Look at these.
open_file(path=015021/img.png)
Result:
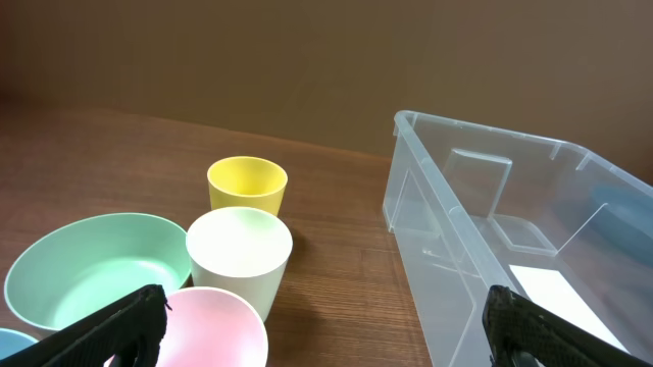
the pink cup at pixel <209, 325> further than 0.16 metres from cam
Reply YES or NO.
YES
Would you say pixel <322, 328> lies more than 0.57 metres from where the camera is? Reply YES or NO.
NO
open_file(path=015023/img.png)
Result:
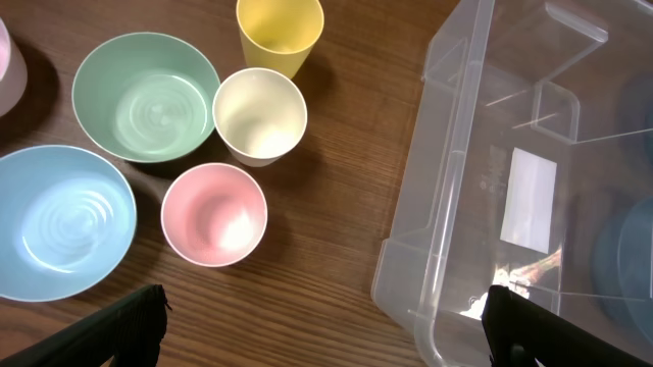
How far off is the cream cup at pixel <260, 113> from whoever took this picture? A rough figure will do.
It's about 0.34 metres away.
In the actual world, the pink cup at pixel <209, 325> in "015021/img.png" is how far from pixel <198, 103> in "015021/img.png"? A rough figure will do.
My estimate is 0.47 metres.
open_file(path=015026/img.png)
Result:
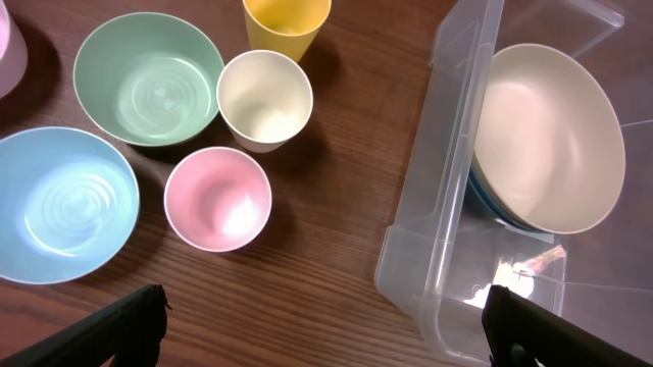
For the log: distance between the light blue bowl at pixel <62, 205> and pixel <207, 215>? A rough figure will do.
roughly 0.12 metres
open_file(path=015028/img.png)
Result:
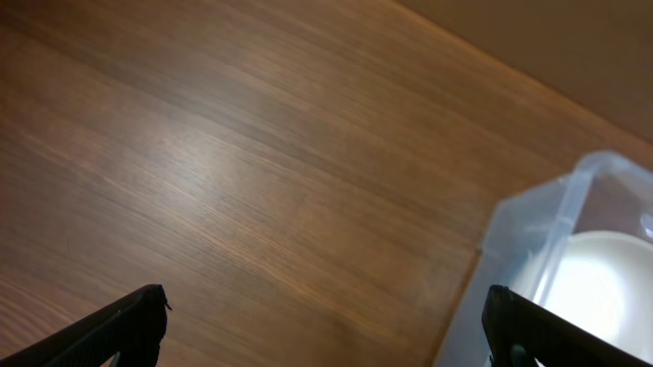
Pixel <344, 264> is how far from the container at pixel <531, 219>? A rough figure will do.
Somewhere around 0.19 metres.
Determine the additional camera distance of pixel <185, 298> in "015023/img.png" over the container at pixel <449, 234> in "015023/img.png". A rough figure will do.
Close to 0.07 metres.
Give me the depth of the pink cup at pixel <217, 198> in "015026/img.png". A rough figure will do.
Looks like 0.32 metres.
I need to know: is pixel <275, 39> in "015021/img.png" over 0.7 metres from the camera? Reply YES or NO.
NO
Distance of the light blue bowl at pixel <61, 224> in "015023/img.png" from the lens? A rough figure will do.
About 0.29 metres.
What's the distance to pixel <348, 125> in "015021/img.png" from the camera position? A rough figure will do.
It's 0.61 metres away.
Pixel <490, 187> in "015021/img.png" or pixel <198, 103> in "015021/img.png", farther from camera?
Pixel <198, 103> in "015021/img.png" is further.
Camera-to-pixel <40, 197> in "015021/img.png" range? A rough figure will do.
Its depth is about 0.36 metres.
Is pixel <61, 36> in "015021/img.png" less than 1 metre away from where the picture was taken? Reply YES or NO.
YES
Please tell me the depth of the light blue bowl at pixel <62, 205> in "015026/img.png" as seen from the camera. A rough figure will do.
0.29 metres or so.
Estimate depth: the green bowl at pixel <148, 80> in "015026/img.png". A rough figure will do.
Close to 0.32 metres.
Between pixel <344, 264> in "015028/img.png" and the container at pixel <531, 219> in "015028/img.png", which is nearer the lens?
The container at pixel <531, 219> in "015028/img.png".
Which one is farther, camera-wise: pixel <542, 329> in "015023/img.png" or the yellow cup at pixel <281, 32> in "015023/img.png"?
The yellow cup at pixel <281, 32> in "015023/img.png" is the more distant one.
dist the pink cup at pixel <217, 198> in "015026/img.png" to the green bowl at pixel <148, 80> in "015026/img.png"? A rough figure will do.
My estimate is 0.13 metres.
